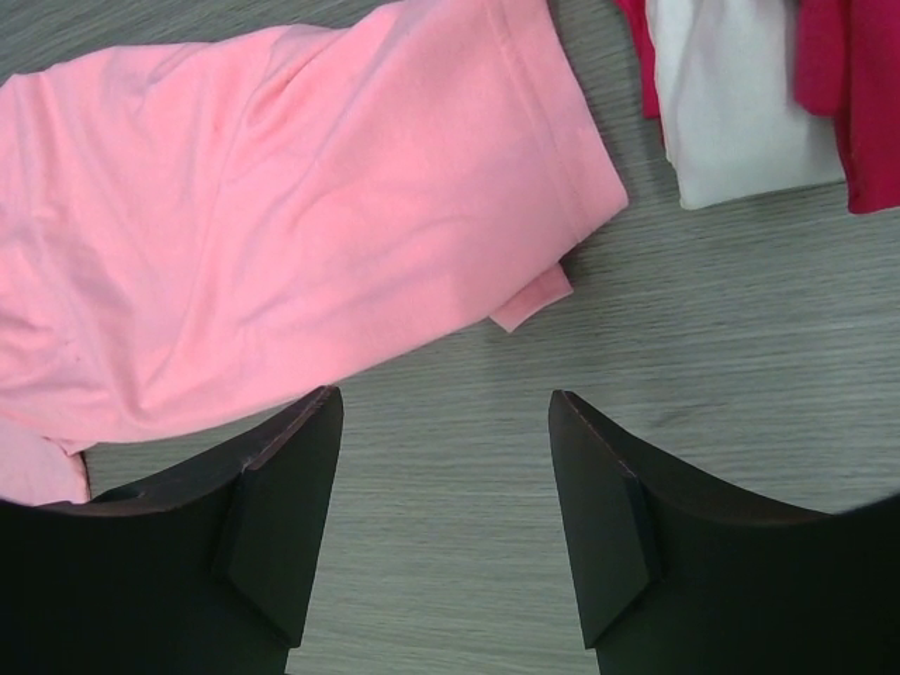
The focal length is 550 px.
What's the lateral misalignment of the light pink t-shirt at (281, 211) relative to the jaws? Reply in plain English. 8.1 centimeters to the left, more or less.
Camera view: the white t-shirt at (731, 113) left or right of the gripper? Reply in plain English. Right, as far as I can tell.
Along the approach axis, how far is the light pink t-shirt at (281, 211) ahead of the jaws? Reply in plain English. 13.8 centimeters.
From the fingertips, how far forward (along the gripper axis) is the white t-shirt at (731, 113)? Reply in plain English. Around 7.1 centimeters to go.
